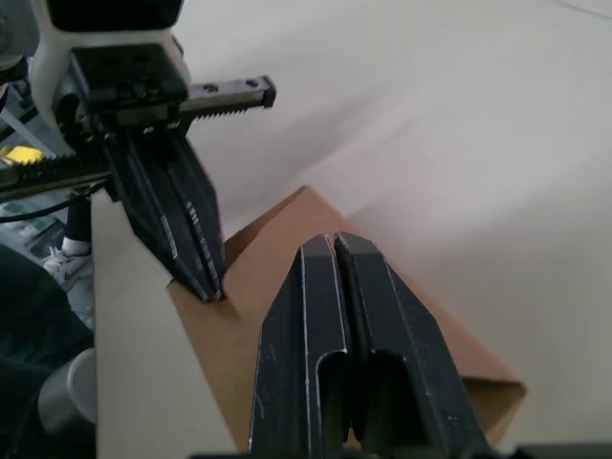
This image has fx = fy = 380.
### What's the range from the camera to pixel x=234, y=279, in mm?
Maybe 124 millimetres.

### What is the distance between the camera and pixel x=84, y=155, in mm?
Around 149 millimetres.

### How far are pixel x=243, y=314 and pixel x=170, y=232 from each other, in mm?
I'd say 34 millimetres.

### Is it the case that pixel x=459, y=338 is closer to the camera than pixel x=243, y=314?
yes

### Give the 3D distance separating pixel x=94, y=92 and pixel x=234, y=279. Give it in mm.
Best guess: 76 millimetres.

### Depth of pixel x=94, y=92 from the viewer, in mm?
122 millimetres.

### Which of these two is further from the camera: pixel x=170, y=232, pixel x=404, y=330?
That's pixel x=170, y=232.

### Report the point-to-point distance between pixel x=404, y=330 and pixel x=84, y=155. Give it in mm.
I'd say 143 millimetres.

